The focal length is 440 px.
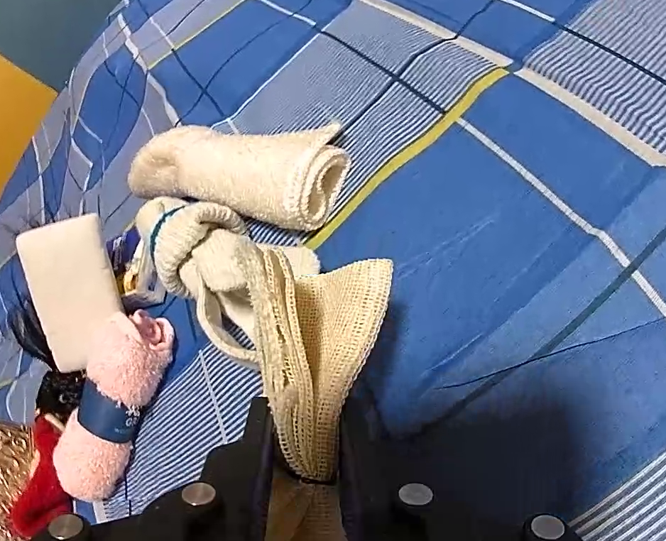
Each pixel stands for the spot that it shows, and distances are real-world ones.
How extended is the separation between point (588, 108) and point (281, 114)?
18.2cm

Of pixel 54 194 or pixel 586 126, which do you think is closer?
pixel 586 126

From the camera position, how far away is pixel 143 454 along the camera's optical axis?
0.223m

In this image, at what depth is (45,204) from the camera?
0.628 meters

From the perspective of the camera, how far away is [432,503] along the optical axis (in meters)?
0.070

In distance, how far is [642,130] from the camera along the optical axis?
0.427 feet

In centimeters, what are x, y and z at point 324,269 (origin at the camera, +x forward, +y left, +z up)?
(19.6, 0.4, 0.0)

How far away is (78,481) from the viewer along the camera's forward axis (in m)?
0.211

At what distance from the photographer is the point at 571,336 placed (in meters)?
0.124

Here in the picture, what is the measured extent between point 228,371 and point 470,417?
0.123m

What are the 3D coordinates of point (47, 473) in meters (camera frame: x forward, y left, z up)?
(0.230, 0.195, -0.139)

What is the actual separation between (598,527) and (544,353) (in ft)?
0.192

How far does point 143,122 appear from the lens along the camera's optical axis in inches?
16.08

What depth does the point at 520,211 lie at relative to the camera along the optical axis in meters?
0.151

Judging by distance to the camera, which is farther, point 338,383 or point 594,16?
point 594,16

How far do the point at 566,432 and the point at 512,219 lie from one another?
78 millimetres

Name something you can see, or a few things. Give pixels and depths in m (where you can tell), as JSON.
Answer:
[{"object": "knotted cream sock", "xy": [194, 238], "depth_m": 0.199}, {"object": "white block", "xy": [69, 287], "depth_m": 0.236}, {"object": "blue checked bedspread", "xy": [627, 152], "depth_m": 0.132}, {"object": "rolled cream towel", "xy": [250, 174], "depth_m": 0.208}, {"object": "red cloth", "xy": [41, 490], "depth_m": 0.222}, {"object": "blue band", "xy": [116, 401]}]

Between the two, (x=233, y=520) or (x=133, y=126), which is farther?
(x=133, y=126)
